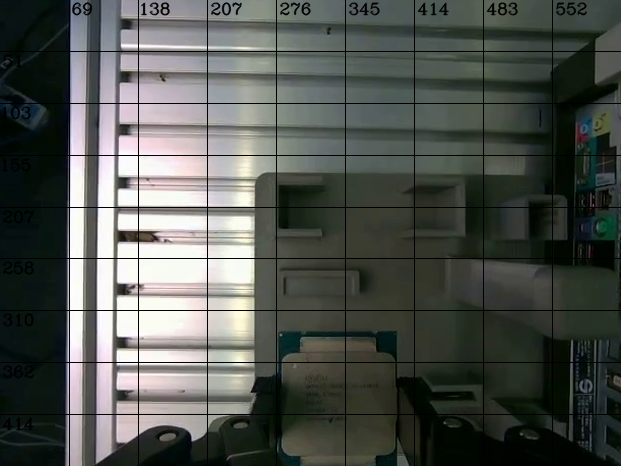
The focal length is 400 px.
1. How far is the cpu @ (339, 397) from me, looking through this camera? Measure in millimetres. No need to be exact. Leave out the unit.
142
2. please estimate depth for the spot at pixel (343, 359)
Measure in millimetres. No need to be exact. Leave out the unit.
145
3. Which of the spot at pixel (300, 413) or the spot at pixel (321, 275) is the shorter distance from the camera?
spot at pixel (300, 413)
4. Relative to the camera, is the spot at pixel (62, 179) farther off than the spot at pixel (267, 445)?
Yes.
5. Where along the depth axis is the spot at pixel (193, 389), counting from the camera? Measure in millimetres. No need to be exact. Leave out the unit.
299
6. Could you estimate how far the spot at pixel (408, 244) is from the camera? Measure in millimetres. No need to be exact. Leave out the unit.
295
